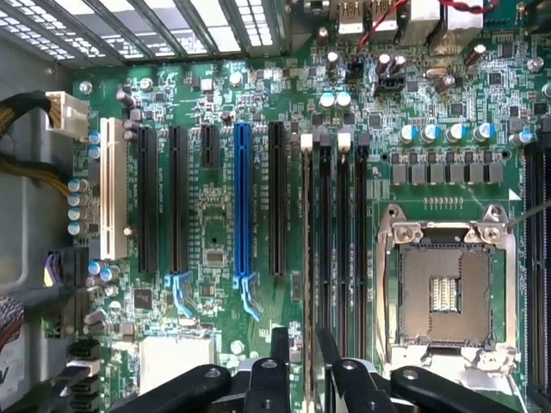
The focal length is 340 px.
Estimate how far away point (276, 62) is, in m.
0.207
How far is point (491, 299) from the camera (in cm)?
19.0
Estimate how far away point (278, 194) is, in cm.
20.1
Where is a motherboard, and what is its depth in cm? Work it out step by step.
Position in the image: (324, 187)
Edge pixels: (73, 220), (544, 220)
Size in pixels = 544 - 73 = 471 px
Actual size ≈ 27.8 cm
Distance = focal length × actual size / size in pixels = 340 × 27.8 / 471 = 20.1 cm
